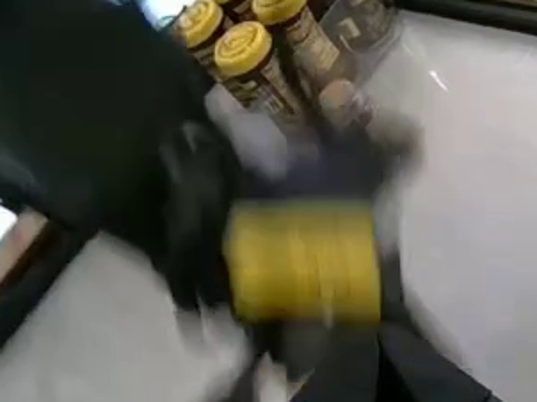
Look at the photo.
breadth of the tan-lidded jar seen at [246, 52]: 4.4 cm
